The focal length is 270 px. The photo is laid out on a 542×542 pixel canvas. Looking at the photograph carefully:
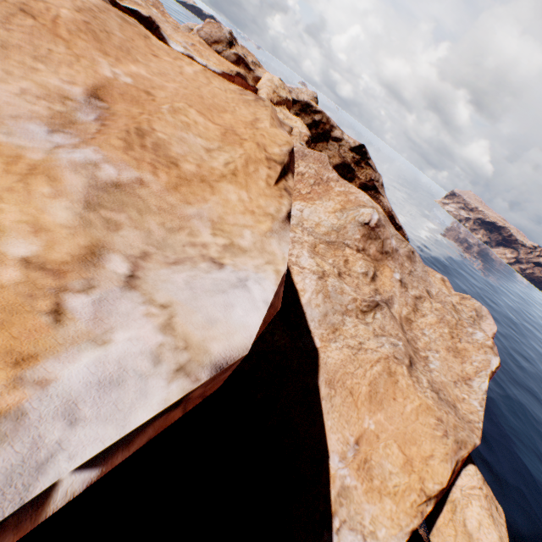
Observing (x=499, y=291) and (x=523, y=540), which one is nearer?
(x=523, y=540)

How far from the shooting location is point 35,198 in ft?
10.7

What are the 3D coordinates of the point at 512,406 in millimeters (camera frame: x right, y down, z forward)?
(28452, 15895, 31891)

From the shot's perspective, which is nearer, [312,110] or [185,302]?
[185,302]

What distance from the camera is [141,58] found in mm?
6508

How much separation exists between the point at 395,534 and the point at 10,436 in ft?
46.7

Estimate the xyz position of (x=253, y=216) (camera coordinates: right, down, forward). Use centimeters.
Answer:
(-33, -105, 522)

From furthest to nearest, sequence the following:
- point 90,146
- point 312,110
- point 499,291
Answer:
point 499,291, point 312,110, point 90,146

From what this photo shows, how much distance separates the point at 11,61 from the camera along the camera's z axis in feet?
14.1

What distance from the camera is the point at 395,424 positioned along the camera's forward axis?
499 inches

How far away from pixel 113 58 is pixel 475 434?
1981 centimetres

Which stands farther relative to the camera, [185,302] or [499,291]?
[499,291]

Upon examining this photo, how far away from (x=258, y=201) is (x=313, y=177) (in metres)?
21.5

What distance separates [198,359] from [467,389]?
18904mm

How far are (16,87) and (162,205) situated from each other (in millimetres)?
2718

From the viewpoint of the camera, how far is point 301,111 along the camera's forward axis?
4744 centimetres

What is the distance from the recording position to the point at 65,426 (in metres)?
2.08

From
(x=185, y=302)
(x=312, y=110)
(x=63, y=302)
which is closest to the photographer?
(x=63, y=302)

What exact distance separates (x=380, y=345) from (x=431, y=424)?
4.19 m

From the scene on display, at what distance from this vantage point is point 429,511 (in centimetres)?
1222

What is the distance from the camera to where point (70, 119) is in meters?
4.14

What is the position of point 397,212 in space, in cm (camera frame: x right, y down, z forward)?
(3562, -1656, 7625)

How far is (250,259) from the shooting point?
4.48 m
